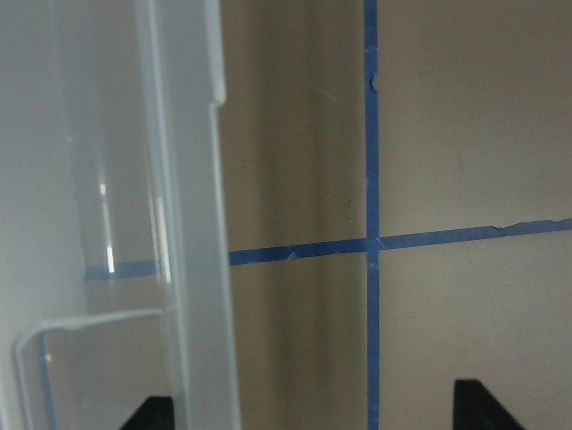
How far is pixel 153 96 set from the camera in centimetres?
28.7

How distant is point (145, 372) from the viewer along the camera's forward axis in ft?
1.015

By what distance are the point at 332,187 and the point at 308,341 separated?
0.370ft

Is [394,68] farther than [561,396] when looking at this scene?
No

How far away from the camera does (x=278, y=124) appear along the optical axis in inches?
12.23

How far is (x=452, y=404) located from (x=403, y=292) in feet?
0.361

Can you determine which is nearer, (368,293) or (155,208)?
(155,208)

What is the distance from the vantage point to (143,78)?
0.284m

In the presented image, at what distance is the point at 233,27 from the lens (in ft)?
0.966

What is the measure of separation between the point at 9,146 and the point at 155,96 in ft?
0.292

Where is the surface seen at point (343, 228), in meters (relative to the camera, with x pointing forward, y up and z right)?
(0.334, -0.010, 0.041)

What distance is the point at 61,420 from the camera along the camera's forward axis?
0.980 feet

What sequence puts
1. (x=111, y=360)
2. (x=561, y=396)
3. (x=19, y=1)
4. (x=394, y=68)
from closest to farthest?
1. (x=19, y=1)
2. (x=111, y=360)
3. (x=394, y=68)
4. (x=561, y=396)

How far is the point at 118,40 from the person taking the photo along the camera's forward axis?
277 mm

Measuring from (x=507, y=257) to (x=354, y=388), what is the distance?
160mm

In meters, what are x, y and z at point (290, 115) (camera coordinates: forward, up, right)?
(0.312, 0.066, 0.003)

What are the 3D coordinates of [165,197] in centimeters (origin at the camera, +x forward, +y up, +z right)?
(29.7, 1.1, -7.7)

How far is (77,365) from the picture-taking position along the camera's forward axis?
0.973 ft

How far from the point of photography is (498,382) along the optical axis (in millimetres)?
392

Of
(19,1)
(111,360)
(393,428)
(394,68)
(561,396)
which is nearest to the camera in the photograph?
(19,1)

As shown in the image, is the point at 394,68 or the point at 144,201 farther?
the point at 394,68

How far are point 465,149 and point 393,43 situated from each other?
94mm

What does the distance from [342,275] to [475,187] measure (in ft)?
0.403
